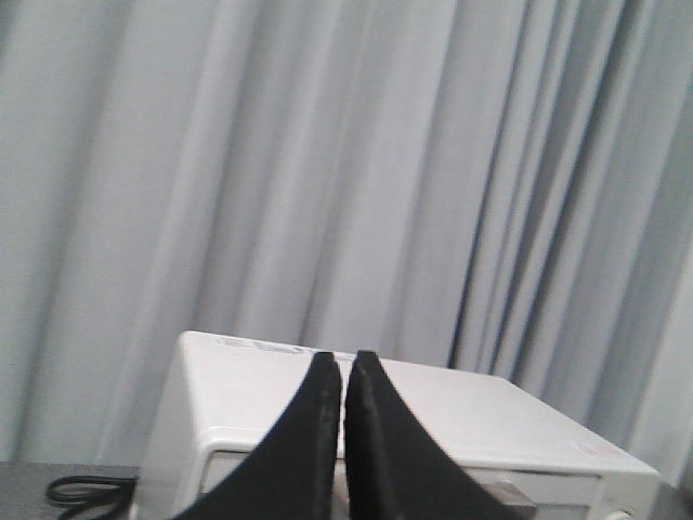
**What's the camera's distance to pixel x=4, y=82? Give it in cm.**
51.9 cm

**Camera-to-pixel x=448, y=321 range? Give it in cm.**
76.5 cm

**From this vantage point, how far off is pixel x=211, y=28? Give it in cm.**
59.0 cm

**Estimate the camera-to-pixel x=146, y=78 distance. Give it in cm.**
58.8 cm

